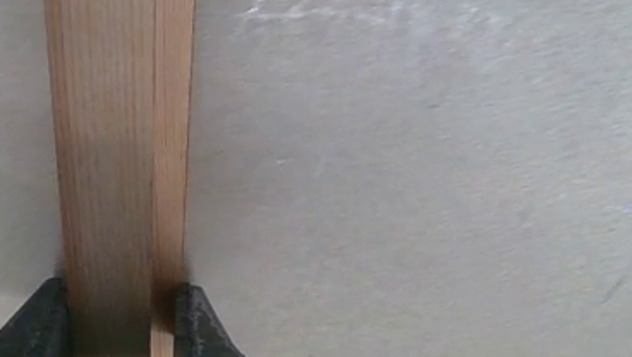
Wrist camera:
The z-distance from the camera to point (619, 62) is 13.7 centimetres.
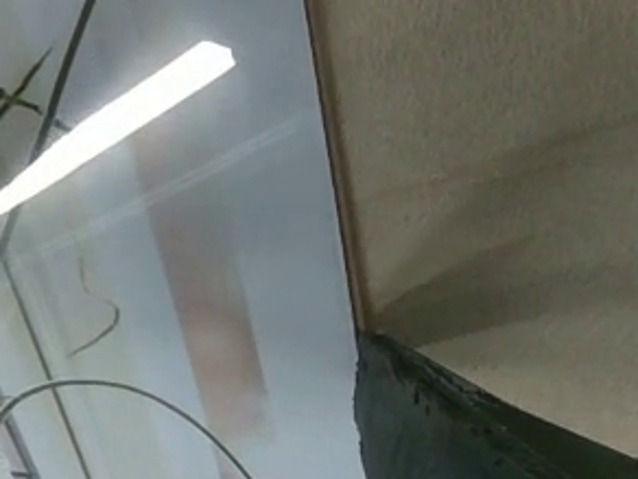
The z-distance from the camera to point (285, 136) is 12.8 centimetres.
